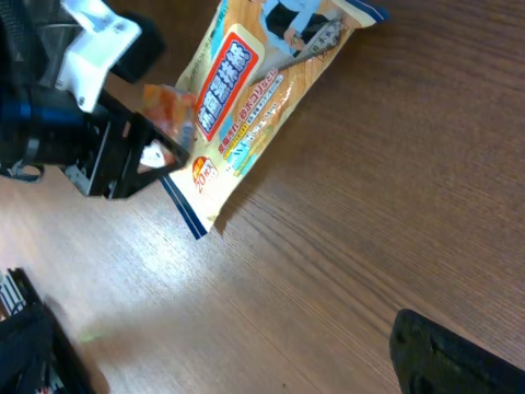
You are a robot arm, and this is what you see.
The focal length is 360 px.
horizontal and vertical gripper correction for the packet at (272, 43) - 1.5 inches right; 2.6 inches up
the packet at (272, 43) offset from fingertips along pointing direction - 8.3 inches
